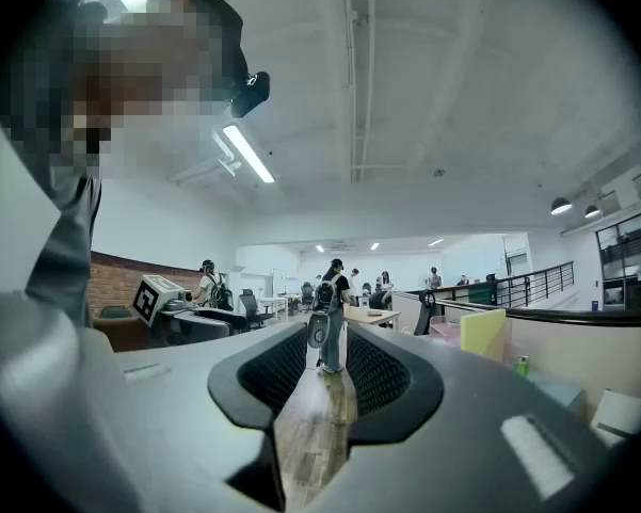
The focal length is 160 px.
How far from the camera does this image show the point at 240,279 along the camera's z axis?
12.901 feet

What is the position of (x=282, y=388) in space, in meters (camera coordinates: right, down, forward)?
(-0.022, 0.074, 0.076)

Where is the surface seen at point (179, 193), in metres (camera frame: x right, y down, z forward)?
(-2.473, -1.052, 2.150)

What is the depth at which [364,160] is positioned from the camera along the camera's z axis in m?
2.602

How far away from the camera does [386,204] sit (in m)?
3.115

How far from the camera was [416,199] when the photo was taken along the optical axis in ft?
9.807

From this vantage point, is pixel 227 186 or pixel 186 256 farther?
pixel 227 186

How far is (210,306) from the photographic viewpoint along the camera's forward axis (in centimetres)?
192.8

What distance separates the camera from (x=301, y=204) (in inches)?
136.75

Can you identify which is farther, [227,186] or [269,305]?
[269,305]

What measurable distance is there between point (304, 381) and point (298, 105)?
11.704 feet

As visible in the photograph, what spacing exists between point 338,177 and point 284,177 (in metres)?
1.172

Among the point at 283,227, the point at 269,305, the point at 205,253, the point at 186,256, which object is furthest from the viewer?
the point at 269,305

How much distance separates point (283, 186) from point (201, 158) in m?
1.799

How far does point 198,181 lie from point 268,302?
3486mm

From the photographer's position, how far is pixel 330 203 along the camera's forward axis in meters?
3.351

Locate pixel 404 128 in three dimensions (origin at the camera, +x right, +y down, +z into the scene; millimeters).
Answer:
(1325, -1999, 1884)

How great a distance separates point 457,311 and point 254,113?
3187 mm

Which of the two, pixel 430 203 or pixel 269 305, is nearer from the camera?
pixel 430 203

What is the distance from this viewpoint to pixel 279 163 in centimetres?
268.5

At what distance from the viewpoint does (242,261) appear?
12.452 ft

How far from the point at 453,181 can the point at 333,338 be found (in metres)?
4.123

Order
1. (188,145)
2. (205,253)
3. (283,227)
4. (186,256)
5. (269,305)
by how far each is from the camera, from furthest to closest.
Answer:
(269,305) → (283,227) → (205,253) → (186,256) → (188,145)
